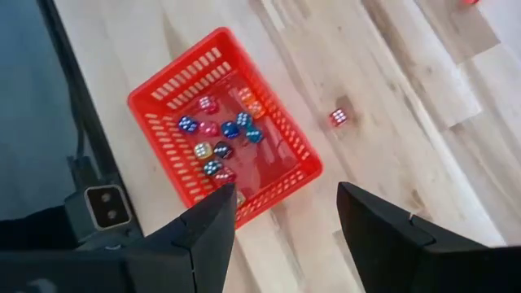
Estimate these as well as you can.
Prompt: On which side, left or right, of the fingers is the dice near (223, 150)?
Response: left

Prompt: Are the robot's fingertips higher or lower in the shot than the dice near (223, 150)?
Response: lower

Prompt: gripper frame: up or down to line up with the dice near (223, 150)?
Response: down

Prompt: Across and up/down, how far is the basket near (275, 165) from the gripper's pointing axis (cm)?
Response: 0.1 cm to the left and 5.6 cm down

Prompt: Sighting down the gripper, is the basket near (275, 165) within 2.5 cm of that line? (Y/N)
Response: N

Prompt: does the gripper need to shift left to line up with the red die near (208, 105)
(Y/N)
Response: Y

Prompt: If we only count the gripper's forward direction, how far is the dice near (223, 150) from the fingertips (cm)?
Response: 15.1 cm

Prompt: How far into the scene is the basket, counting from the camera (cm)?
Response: 26.7 cm

